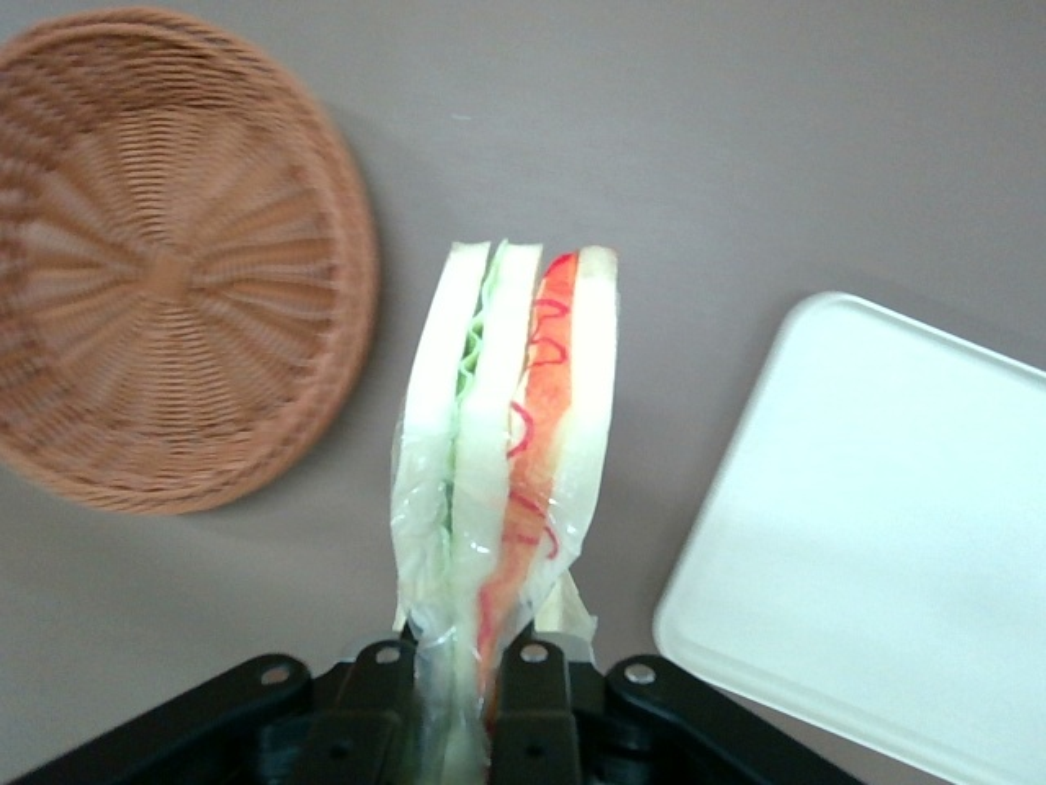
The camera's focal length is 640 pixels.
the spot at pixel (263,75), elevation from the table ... 5.7 centimetres
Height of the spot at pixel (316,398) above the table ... 5.7 centimetres
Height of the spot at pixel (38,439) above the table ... 4.0 centimetres
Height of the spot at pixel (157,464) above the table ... 3.0 centimetres
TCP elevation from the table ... 25.6 centimetres
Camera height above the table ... 41.2 centimetres
